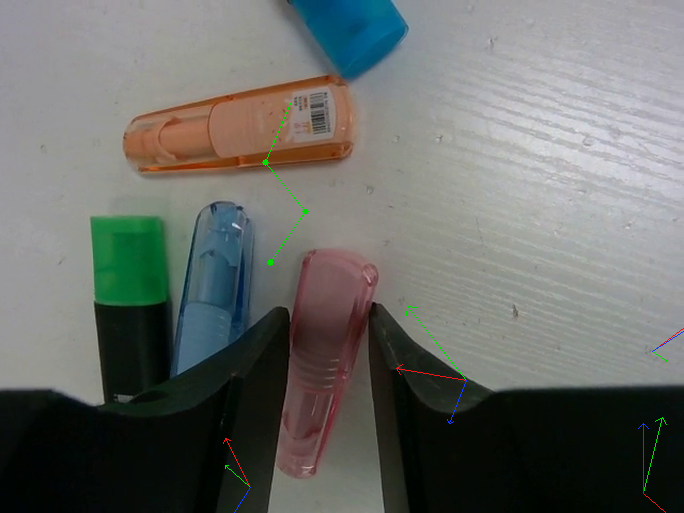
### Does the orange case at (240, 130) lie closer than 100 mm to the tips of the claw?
Yes.

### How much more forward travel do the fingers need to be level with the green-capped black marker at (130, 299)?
5 mm.

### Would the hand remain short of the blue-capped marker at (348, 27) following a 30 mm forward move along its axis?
Yes.

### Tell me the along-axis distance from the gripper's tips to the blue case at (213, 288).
7 mm.

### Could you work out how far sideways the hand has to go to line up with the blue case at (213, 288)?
40 mm to the left.

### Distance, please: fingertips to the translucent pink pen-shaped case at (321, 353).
14 mm.

